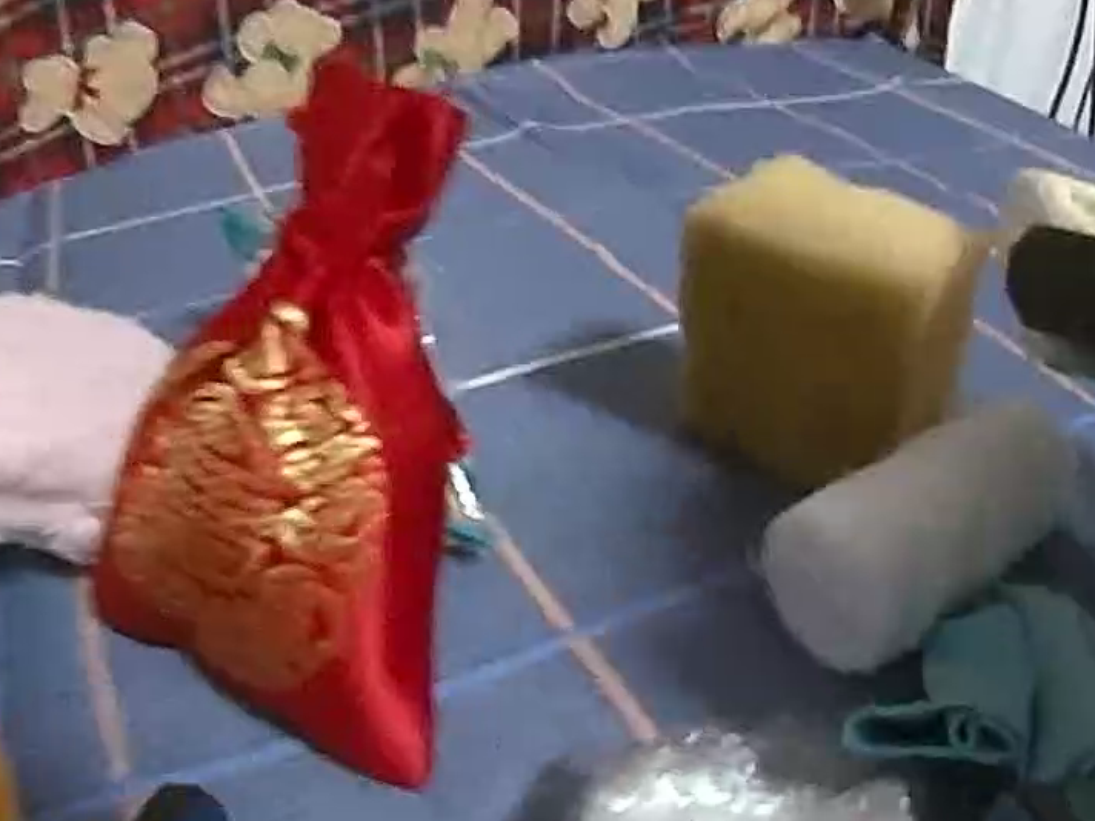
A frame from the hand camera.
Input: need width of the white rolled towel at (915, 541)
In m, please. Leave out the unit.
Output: 0.032
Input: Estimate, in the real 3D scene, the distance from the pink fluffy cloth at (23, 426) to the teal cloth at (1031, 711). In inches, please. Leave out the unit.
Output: 7.5
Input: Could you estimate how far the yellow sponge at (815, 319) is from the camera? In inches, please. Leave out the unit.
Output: 7.3
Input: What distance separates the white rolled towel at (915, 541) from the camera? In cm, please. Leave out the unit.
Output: 16.3
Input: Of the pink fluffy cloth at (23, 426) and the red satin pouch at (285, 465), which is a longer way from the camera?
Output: pink fluffy cloth
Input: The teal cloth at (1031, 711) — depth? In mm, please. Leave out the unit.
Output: 131
